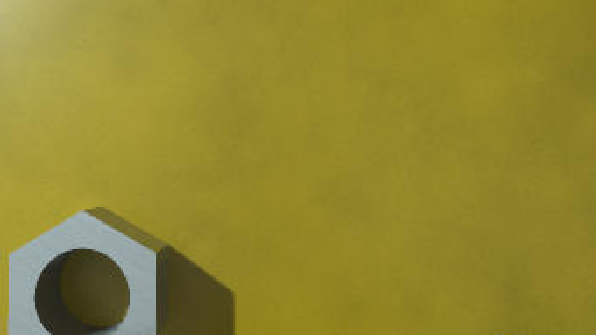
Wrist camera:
What's the camera depth reading for the nut at <49, 313>?
16.4 centimeters.
camera to the spot at <85, 307> distance pls
17.7 centimeters.
How distant is the spot at <332, 95> from the nut at <49, 313>?
9.9 centimeters.
Straight-line distance, the spot at <198, 21> to the spot at <184, 207>?
5.5 centimeters.
Estimate the distance between the camera and the spot at <120, 51>.
17.8 centimeters.
How far are the spot at <120, 51> and the spot at <85, 307> from each other?
7.6 centimeters.
Need depth of the spot at <198, 21> from the camera.
17.9 centimeters.
